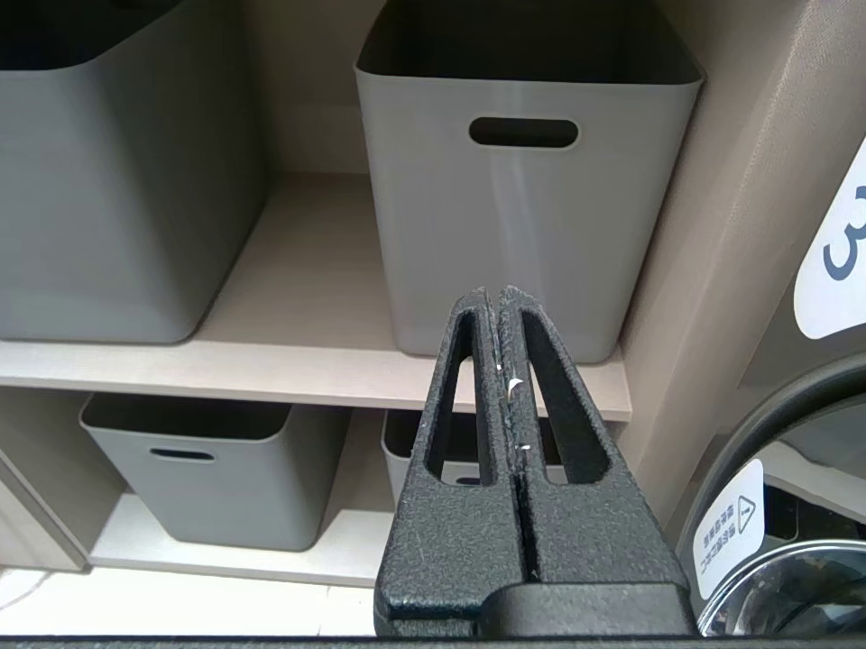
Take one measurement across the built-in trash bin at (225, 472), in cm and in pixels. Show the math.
Real span ~ 30.2 cm
Endpoints: (115, 464), (332, 480)
Span in pixels = sqrt((332 - 115)**2 + (480 - 464)**2) = 218 px
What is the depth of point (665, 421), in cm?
51.0
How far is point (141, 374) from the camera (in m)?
0.602
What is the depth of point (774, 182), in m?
0.349
